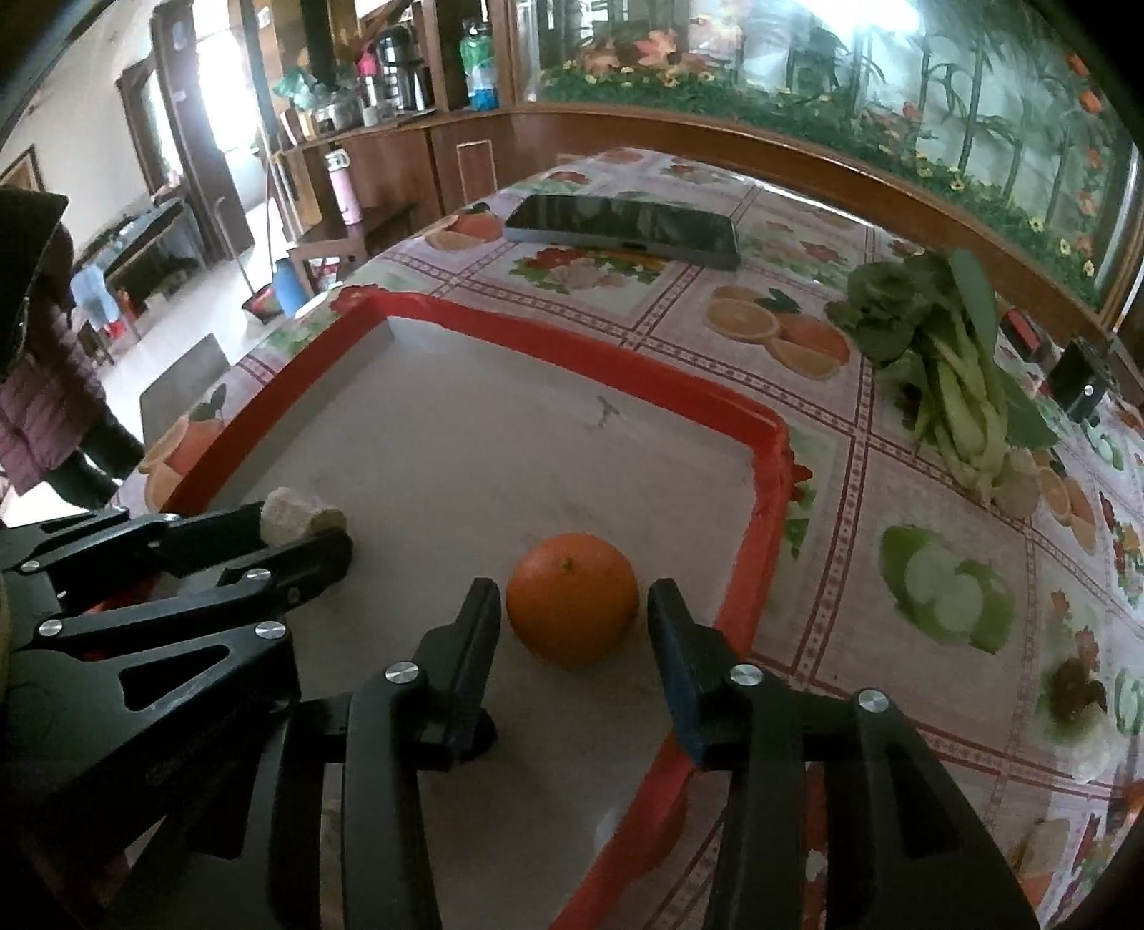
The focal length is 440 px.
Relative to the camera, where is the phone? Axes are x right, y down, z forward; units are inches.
1.5, -6.6, 10.4

